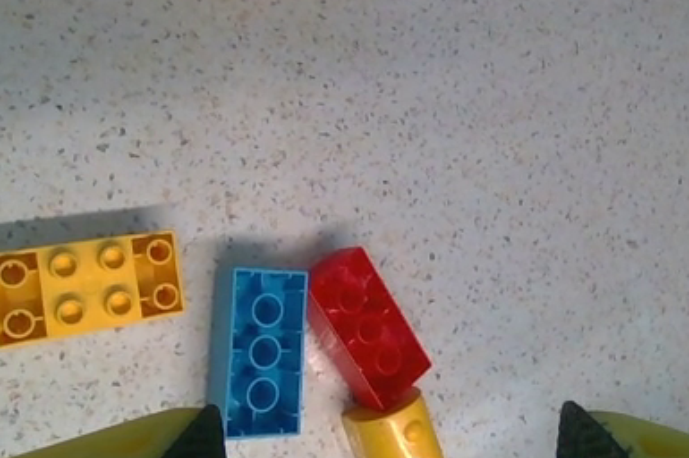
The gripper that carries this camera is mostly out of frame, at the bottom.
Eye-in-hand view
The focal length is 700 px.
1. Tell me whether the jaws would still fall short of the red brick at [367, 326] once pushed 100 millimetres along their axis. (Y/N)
Y
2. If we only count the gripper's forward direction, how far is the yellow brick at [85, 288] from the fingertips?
128 millimetres
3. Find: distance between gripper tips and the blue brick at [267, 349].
189 millimetres
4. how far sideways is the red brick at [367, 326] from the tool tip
Left: 11 millimetres
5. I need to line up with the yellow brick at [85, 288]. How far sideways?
Left: 106 millimetres
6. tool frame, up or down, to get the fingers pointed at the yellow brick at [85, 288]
Down
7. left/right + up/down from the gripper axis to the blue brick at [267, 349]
Left: 49 millimetres, down: 108 millimetres
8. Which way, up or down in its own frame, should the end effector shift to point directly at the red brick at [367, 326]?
Down
